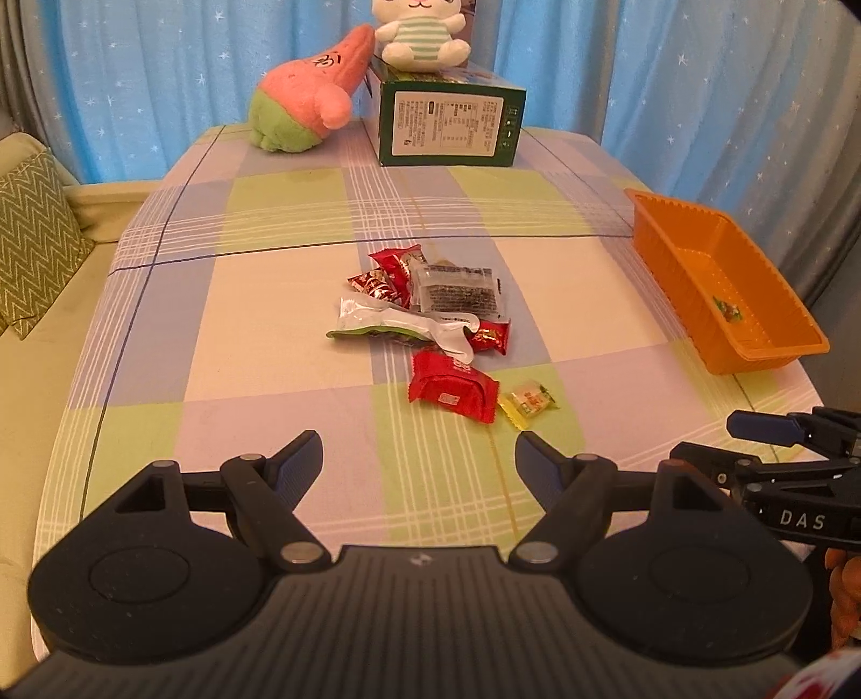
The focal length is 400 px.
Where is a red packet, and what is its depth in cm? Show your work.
Pixel: (452, 385)
Endpoints: (412, 372), (497, 397)
Span in pixels = √((497 − 412)² + (397 − 372)²) = 89 px
True span ≈ 6.5 cm
Distance from the camera = focal length × true span ÷ span in pixels = 400 × 6.5 ÷ 89 = 29.2 cm
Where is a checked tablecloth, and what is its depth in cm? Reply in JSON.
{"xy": [268, 322], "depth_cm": 32.5}
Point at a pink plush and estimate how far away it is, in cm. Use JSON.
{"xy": [309, 91], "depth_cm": 47.7}
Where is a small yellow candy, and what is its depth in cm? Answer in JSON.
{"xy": [530, 404], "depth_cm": 28.5}
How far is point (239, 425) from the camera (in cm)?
26.2
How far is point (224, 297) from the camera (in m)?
0.34
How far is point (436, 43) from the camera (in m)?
0.43
